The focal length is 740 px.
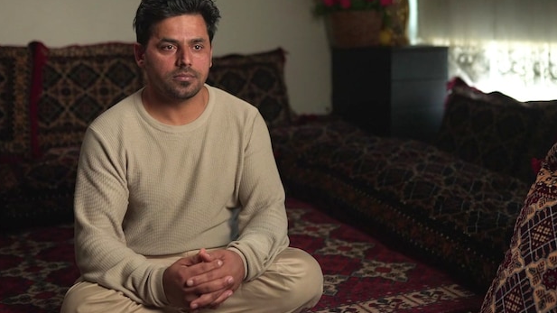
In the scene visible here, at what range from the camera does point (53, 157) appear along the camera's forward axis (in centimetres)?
355

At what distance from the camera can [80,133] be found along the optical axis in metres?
3.93

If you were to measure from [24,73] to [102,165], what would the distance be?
6.70 feet

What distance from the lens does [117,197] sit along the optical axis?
198cm

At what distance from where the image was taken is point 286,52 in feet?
15.5

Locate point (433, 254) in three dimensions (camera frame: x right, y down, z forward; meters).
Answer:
(0.59, 0.37, 2.78)

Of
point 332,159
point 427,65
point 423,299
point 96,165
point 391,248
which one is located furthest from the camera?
point 427,65

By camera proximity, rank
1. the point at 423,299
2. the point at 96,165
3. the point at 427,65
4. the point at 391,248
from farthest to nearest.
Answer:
the point at 427,65, the point at 391,248, the point at 423,299, the point at 96,165

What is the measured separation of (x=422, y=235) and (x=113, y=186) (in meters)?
1.36

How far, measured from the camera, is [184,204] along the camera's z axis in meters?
2.07

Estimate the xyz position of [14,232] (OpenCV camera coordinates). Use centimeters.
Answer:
(-120, 35, 336)

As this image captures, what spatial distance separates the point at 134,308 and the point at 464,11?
3091mm

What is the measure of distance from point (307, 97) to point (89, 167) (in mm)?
2976

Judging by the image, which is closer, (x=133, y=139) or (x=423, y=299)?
(x=133, y=139)

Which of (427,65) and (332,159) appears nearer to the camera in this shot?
(332,159)

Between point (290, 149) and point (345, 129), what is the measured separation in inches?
13.0

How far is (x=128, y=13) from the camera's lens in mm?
4318

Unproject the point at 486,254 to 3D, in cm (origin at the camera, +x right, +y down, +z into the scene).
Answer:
(72, 34, 253)

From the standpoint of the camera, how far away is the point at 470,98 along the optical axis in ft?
12.5

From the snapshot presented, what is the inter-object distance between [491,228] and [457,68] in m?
2.05

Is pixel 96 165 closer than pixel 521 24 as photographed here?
Yes

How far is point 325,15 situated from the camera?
479cm

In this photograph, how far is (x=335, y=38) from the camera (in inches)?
185
